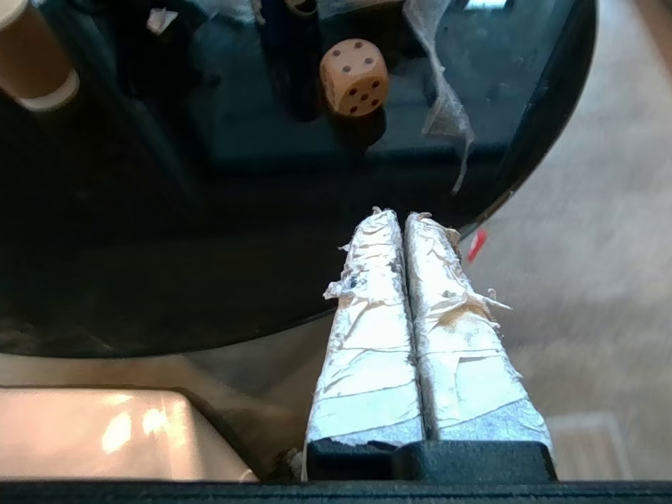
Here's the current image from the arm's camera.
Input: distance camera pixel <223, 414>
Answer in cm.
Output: Approximately 77 cm.
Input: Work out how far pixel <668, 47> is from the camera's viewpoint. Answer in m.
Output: Approximately 1.04 m.
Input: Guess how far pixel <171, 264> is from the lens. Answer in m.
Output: Approximately 0.40 m.
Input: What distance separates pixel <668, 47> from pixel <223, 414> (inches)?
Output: Approximately 50 in.
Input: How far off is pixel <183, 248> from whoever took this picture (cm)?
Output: Approximately 40 cm.
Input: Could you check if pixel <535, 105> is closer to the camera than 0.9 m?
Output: Yes.
